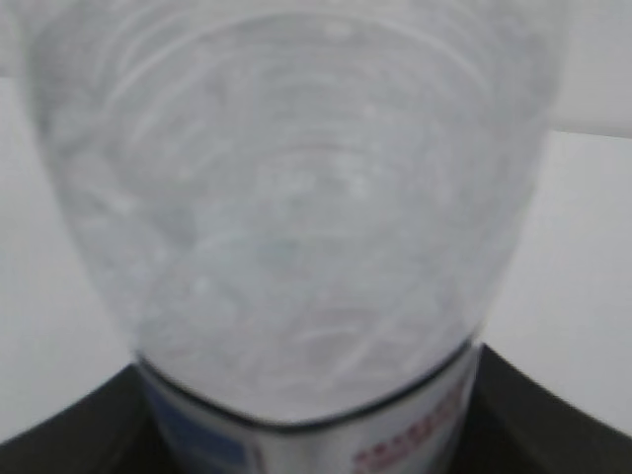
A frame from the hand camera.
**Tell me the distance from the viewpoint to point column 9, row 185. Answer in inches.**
14.2 inches

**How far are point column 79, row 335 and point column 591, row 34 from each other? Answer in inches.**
16.3 inches

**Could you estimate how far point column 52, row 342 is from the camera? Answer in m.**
0.263 meters

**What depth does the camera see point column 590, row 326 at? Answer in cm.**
27.1 centimeters

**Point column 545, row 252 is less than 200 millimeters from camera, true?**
no

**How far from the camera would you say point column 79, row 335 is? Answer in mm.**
266 millimeters

